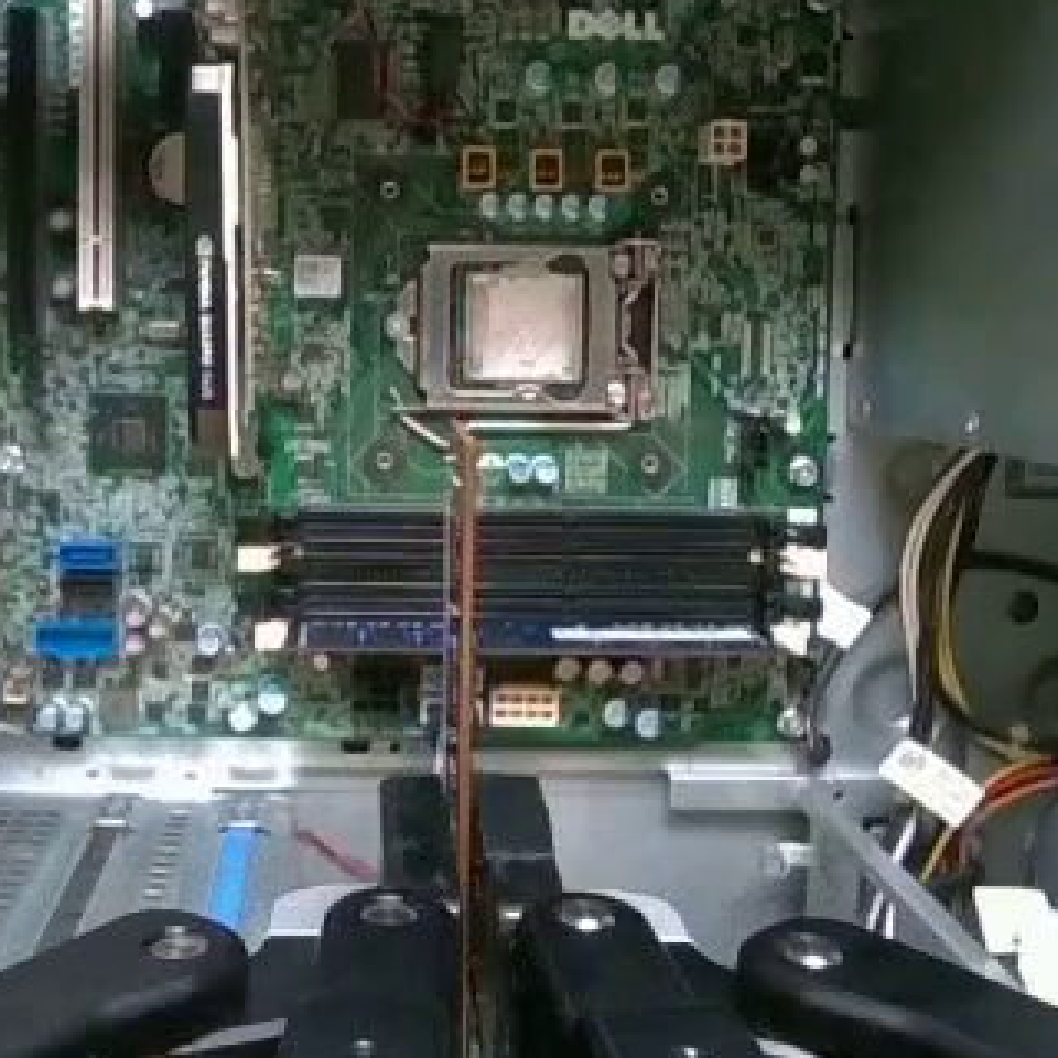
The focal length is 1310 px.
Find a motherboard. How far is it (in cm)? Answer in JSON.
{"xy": [325, 209], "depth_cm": 36.7}
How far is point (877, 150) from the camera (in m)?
0.362
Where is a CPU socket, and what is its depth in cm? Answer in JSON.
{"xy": [537, 335], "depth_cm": 36.4}
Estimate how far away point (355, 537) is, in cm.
36.8
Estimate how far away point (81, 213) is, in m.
0.353
